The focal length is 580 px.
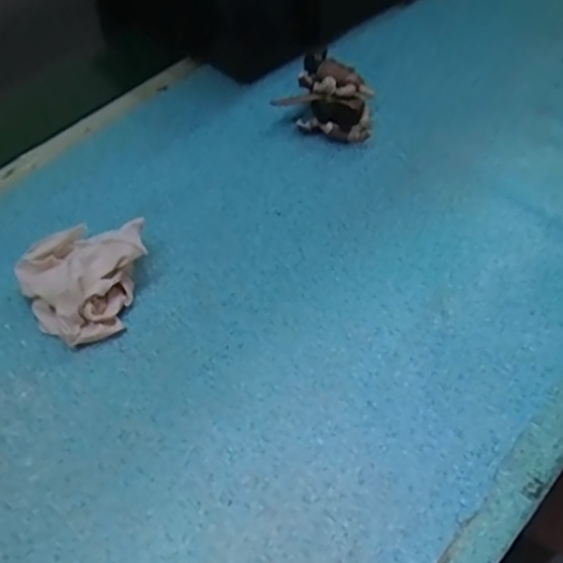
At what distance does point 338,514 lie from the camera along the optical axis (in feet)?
0.988

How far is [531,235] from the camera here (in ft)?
1.351

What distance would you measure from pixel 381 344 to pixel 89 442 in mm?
180

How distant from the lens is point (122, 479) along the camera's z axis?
0.315 m

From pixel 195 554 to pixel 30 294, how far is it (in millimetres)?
188

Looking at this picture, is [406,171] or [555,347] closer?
[555,347]

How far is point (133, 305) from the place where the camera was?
0.380 metres

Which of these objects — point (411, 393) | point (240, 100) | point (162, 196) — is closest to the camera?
point (411, 393)

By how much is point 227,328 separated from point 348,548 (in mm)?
147

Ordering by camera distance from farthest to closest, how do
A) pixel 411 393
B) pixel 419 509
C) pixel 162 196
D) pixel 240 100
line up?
pixel 240 100, pixel 162 196, pixel 411 393, pixel 419 509

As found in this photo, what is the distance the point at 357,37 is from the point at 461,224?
23.3 cm

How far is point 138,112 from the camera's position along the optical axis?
49.5 centimetres

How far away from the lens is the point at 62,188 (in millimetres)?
449

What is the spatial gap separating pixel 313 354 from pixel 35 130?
0.564 meters

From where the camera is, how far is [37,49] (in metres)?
0.690

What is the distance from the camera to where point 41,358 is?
1.179ft

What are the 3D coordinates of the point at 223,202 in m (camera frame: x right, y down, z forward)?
(-0.043, -0.059, 0.436)

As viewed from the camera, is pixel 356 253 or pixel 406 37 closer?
pixel 356 253

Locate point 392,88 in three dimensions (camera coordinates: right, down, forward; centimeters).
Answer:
(9.4, -16.3, 49.4)

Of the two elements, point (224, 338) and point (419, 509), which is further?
point (224, 338)

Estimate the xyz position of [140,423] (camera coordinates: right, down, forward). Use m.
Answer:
(-0.081, 0.081, 0.333)

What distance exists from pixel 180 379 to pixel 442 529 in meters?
0.167

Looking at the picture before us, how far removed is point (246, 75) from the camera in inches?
20.29
